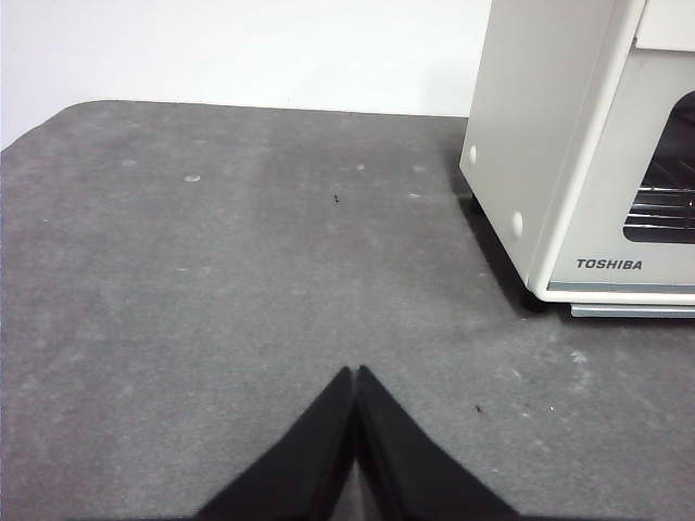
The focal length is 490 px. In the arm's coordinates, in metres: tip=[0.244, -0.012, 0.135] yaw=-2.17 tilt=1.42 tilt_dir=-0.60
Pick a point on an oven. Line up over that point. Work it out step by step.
Oven: pixel (543, 141)
Going straight down, the gripper lands: below the picture
Offset right in the picture ≈ 0.110 m
Offset up in the picture ≈ 0.200 m
Picture right, in the arm's axes = (cos(yaw), sin(yaw)) = (cos(-2.17), sin(-2.17)) = (-0.564, -0.826)
Picture up, in the arm's axes = (-sin(yaw), cos(yaw)) = (0.826, -0.564)
Move = offset right * picture right + offset up * picture up = 0.110 * (-0.564, -0.826) + 0.200 * (0.826, -0.564) = (0.103, -0.204) m
Goal = tip + move = (0.244, -0.012) + (0.103, -0.204) = (0.347, -0.216) m
Length of the move = sqrt(0.103^2 + (-0.204)^2) = 0.229 m
Lined up before moving (within 0.02 m)? 0.229 >= 0.02, so no
